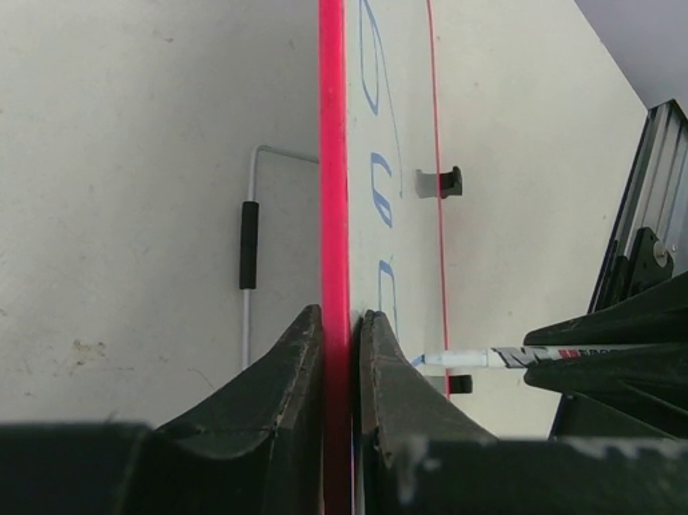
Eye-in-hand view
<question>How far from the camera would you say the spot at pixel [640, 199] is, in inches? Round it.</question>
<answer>Its depth is about 25 inches.</answer>
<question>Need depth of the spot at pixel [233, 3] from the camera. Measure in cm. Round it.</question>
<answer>Maybe 37 centimeters.</answer>
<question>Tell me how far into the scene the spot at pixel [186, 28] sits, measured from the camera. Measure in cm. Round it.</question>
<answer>The spot at pixel [186, 28] sits about 35 centimeters away.</answer>
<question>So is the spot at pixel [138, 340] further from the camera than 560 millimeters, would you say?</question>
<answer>no</answer>
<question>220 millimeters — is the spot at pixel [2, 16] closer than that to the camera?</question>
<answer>no</answer>
